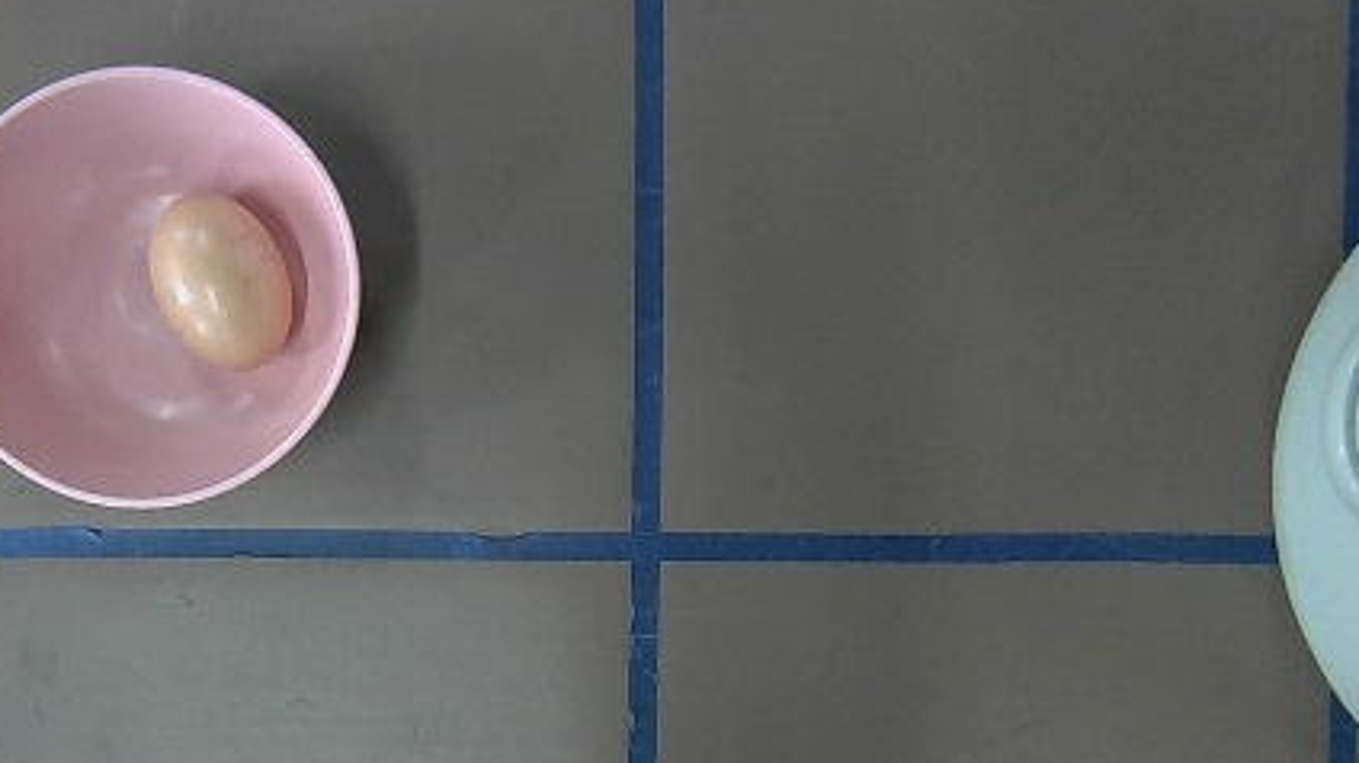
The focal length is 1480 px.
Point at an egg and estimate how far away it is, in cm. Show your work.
Position in the image: (213, 258)
Edge pixels: (219, 197), (219, 363)
Size in pixels = 363 − 197 = 166 px
True size ≈ 5.3 cm
Depth = focal length × true size ÷ size in pixels = 1480 × 5.3 ÷ 166 = 47.3 cm
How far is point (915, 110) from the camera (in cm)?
50.0
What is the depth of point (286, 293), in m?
0.479
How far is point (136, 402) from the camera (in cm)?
50.1
